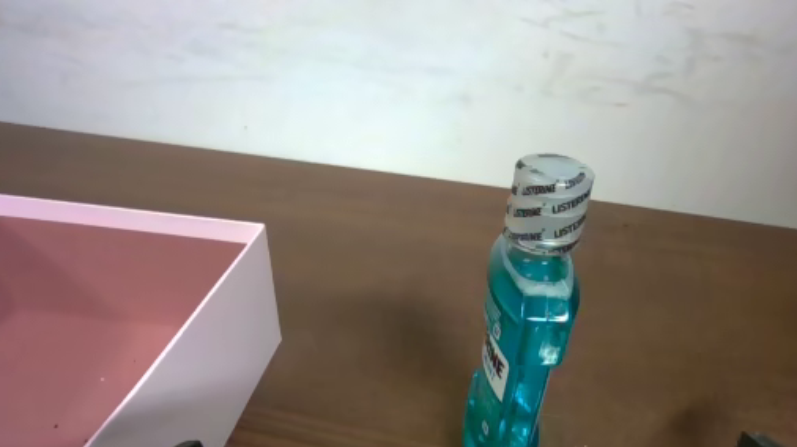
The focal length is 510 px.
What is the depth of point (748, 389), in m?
0.37
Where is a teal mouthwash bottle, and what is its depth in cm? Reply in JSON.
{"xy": [522, 340], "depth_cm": 21.1}
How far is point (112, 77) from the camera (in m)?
0.61
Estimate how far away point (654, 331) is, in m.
0.41
